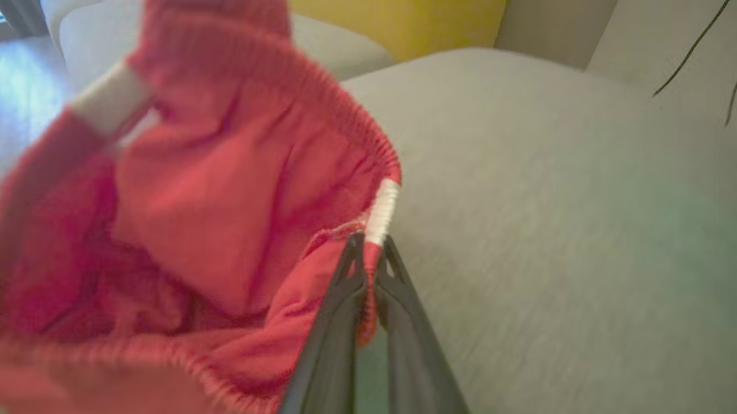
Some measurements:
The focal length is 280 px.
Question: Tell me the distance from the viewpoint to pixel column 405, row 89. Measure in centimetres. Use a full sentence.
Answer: From where the picture was taken, pixel column 405, row 89 is about 32 cm away.

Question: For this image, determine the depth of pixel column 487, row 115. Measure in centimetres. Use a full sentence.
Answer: Seen from the camera, pixel column 487, row 115 lies at a depth of 26 cm.

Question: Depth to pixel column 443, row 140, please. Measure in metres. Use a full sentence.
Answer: Pixel column 443, row 140 has a depth from the camera of 0.23 m.

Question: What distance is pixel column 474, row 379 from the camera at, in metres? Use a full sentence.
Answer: In this image, the depth of pixel column 474, row 379 is roughly 0.11 m.

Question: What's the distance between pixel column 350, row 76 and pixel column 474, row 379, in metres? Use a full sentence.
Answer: The actual distance between pixel column 350, row 76 and pixel column 474, row 379 is close to 0.53 m.

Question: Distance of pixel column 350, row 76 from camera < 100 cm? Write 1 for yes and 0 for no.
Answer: 1

